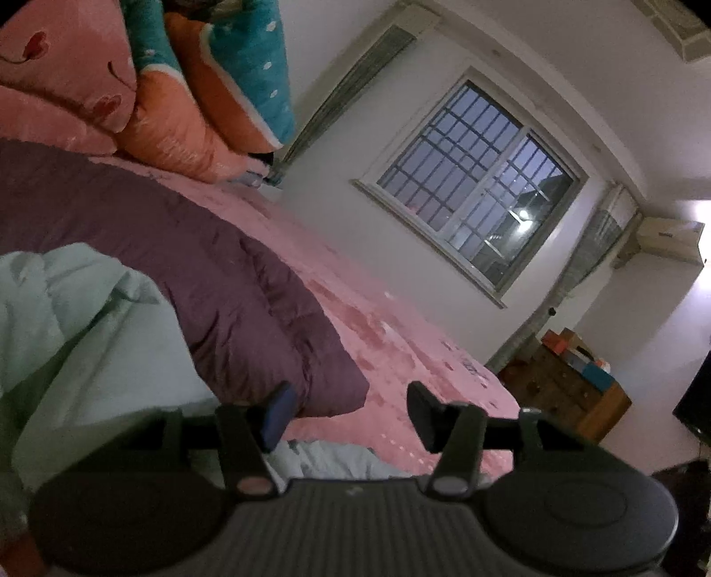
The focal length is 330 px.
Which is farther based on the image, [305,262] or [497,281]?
[497,281]

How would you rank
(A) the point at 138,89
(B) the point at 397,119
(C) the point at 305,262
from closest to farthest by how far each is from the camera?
1. (A) the point at 138,89
2. (C) the point at 305,262
3. (B) the point at 397,119

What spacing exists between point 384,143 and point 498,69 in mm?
1218

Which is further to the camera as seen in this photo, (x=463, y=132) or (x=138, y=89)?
(x=463, y=132)

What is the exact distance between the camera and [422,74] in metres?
2.09

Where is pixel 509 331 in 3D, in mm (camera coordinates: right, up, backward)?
(1265, -145, -2498)

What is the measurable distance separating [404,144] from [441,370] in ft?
6.54

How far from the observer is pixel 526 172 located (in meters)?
2.33

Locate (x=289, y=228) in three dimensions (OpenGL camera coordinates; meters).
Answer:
(-0.206, 0.276, -1.052)

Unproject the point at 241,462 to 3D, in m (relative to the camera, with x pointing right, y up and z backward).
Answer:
(-0.025, -0.033, -0.067)

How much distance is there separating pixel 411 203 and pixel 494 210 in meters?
0.69

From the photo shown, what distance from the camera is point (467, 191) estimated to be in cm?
241.9

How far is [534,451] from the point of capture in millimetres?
68

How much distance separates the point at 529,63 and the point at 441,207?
55.77 inches

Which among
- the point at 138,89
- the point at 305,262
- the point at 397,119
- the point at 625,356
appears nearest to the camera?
the point at 138,89

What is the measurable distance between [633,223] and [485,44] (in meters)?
1.91

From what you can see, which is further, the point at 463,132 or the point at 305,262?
the point at 463,132

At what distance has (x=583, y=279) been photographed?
224.8cm

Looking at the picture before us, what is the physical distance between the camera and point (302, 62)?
5.676ft

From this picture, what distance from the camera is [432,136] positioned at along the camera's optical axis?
7.626ft

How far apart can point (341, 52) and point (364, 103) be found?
0.46m

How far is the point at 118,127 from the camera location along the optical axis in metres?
0.42

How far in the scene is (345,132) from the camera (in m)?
2.23
